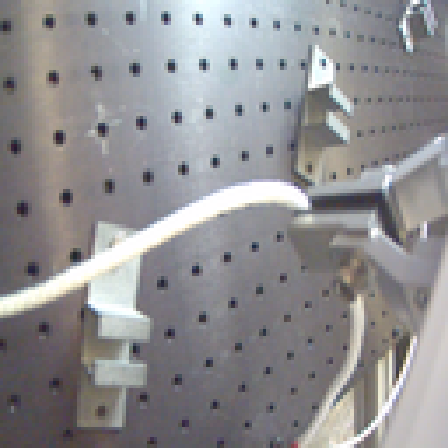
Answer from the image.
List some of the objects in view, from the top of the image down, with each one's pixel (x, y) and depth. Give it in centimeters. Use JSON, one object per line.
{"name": "metal bracket", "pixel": [418, 22], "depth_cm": 40.9}
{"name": "metal pegboard", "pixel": [131, 113], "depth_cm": 20.7}
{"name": "metal bracket", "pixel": [320, 124], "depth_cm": 27.4}
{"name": "metal bracket", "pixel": [113, 320], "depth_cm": 17.3}

